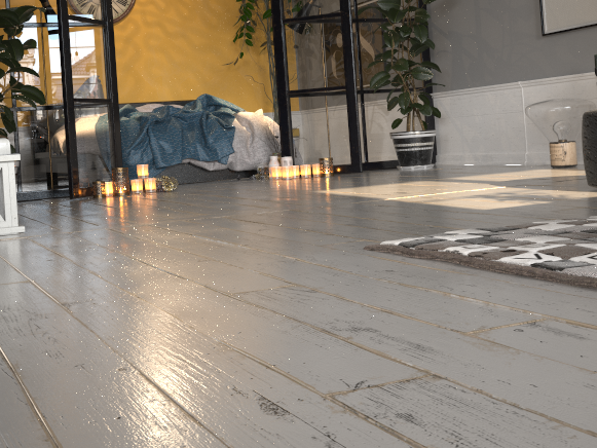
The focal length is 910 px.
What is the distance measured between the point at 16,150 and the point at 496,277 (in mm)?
4958

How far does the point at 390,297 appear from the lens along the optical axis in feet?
5.72

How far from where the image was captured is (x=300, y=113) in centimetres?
694

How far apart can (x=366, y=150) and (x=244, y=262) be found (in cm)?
504

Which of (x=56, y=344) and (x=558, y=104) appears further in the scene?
(x=558, y=104)

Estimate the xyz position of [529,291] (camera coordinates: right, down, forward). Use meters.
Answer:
(0.42, 0.12, 1.70)

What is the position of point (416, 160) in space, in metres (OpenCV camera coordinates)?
(0.90, -0.48, 6.93)

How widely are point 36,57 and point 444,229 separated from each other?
4.26 meters

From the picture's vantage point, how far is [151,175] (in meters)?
7.04

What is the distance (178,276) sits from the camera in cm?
223

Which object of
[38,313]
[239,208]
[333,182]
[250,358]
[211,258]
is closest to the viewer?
[250,358]

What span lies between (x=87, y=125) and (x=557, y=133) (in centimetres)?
308

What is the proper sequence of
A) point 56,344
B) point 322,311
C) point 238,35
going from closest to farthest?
1. point 56,344
2. point 322,311
3. point 238,35

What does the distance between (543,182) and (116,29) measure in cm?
574

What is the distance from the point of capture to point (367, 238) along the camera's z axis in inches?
106

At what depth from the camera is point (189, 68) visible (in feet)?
30.9

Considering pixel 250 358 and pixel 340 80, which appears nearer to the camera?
pixel 250 358

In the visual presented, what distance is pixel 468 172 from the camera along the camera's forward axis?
19.8ft

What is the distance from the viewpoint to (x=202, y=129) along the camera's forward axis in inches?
286

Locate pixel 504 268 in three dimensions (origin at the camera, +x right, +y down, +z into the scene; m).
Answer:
(0.43, 0.09, 1.91)

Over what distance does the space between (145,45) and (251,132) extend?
7.77 ft

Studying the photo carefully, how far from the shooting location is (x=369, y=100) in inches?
288
